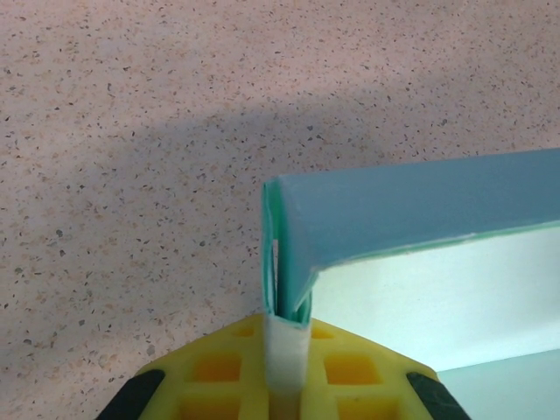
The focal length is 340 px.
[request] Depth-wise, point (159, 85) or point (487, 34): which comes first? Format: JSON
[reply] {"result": "point (159, 85)"}
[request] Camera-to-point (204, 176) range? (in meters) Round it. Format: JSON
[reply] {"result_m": 0.22}
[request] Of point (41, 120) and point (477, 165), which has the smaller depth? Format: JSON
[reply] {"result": "point (477, 165)"}
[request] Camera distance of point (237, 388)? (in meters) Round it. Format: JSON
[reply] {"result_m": 0.06}
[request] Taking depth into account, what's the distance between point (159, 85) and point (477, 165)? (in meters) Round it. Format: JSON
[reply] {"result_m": 0.22}
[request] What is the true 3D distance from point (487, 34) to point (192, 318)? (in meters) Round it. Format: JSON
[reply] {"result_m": 0.35}
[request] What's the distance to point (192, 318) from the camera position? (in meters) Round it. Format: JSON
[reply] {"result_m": 0.19}
